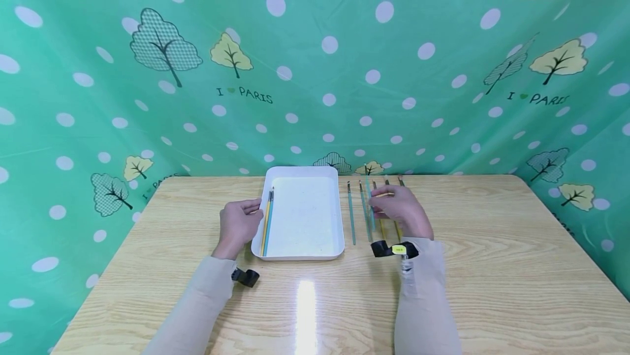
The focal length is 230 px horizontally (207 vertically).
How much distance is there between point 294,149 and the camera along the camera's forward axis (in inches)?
22.09

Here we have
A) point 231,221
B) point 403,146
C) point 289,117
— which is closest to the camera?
point 231,221

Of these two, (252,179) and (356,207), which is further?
(252,179)

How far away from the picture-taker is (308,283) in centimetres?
44.1

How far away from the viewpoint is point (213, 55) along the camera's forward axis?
16.01 inches

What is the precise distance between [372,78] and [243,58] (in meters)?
0.228

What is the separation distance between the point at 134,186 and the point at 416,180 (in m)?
0.726

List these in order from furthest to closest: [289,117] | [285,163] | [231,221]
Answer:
1. [285,163]
2. [289,117]
3. [231,221]

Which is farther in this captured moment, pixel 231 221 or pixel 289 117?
pixel 289 117

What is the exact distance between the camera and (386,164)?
0.605 meters

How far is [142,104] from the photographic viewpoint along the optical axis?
1.535 feet

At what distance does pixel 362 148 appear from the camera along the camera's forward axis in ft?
1.812

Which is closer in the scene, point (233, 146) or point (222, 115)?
point (222, 115)

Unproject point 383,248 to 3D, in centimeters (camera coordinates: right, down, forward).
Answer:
(10.6, 12.9, 37.5)

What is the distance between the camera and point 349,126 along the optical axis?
1.630 ft

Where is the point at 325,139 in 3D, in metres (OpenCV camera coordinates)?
(0.016, -0.098, 0.525)

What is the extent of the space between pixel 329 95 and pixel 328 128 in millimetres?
85

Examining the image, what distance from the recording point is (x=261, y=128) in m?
0.519

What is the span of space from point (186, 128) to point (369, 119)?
399 millimetres

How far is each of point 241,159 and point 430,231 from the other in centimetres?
46.5

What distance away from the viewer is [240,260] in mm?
479

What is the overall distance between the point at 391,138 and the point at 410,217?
230 mm

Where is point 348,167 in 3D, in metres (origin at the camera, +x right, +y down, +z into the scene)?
(0.081, -0.029, 0.619)
